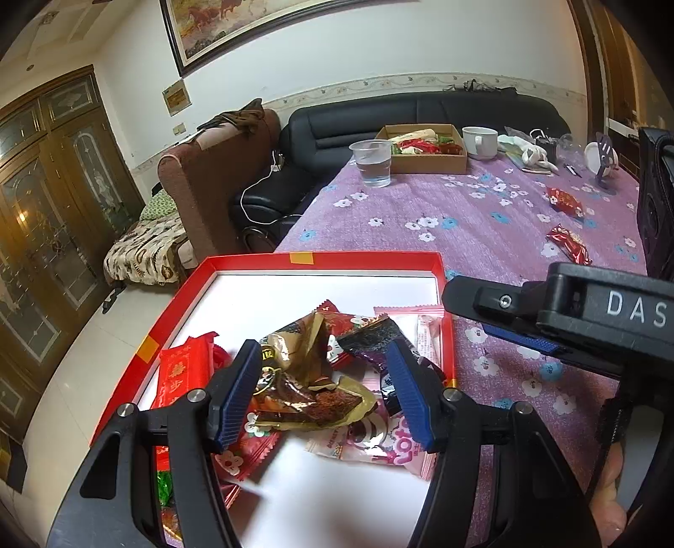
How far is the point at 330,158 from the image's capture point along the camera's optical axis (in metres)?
1.416

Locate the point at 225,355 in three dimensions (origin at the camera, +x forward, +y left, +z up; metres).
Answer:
(0.201, 0.083, -0.067)

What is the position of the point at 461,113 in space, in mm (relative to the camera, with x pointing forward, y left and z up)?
(1096, -769, 910)

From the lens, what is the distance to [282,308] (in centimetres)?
24.3

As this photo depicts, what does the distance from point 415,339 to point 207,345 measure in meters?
0.151

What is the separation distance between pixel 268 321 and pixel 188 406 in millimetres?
169

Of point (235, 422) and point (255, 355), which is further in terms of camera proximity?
point (255, 355)

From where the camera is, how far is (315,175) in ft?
4.897

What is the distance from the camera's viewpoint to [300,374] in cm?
13.9

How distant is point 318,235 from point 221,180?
109.8 cm

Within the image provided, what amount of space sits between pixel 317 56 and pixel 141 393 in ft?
6.282

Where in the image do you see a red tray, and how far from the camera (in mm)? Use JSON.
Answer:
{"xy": [362, 257], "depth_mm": 241}

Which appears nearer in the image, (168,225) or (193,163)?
(193,163)

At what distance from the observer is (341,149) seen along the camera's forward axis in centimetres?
139.7

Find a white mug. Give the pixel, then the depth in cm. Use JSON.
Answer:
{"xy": [480, 141], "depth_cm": 40.5}

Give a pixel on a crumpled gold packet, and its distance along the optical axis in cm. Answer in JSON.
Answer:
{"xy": [303, 380], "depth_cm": 13.5}

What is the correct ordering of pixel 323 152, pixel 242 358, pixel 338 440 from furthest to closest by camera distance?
pixel 323 152 > pixel 338 440 > pixel 242 358

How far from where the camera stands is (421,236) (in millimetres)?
297

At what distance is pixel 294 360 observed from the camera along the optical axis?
145mm

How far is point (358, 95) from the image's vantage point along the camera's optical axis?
140.5 centimetres
